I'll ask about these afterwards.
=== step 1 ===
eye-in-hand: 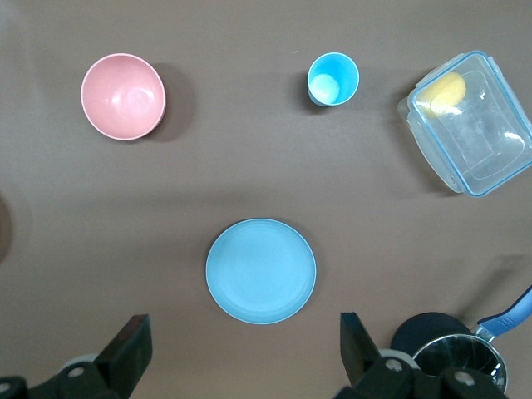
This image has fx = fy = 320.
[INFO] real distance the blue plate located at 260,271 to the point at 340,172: 23.5 centimeters.
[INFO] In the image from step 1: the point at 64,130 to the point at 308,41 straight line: 46.4 centimeters.
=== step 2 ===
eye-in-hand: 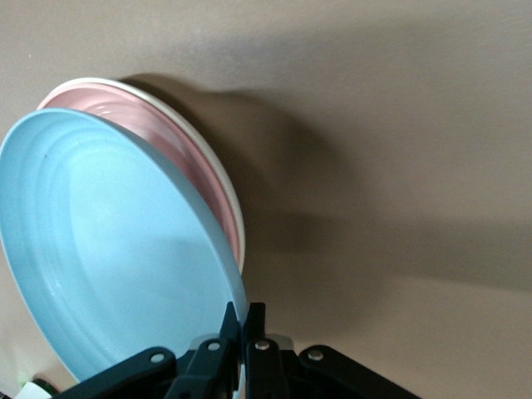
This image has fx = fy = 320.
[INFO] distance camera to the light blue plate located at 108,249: 19.6 centimeters.
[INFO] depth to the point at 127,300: 20.5 centimeters.
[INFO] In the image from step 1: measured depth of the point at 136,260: 60.8 centimeters.
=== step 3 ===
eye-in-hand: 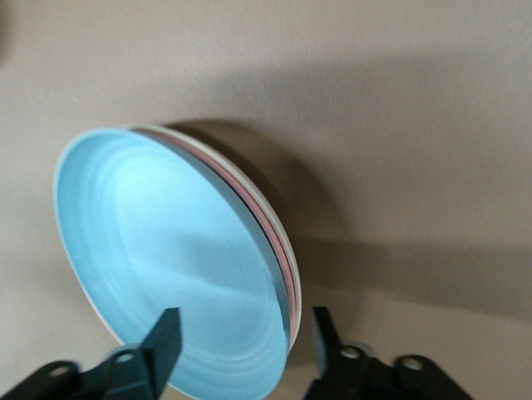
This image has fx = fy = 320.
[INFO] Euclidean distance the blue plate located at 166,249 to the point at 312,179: 11.2 centimeters.
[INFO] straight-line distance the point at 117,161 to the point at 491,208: 20.5 centimeters.
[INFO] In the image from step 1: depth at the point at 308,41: 55.1 centimeters.
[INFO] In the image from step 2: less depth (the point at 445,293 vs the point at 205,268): The point at 205,268.
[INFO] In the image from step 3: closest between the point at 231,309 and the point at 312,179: The point at 312,179.
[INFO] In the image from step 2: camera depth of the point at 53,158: 17.5 centimeters.
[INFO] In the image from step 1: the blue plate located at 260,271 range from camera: 60.5 centimeters.
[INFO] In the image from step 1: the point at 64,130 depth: 57.8 centimeters.
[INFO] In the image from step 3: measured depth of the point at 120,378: 9.9 centimeters.
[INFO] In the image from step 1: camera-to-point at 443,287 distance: 60.6 centimeters.
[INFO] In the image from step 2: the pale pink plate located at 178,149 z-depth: 18.6 centimeters.
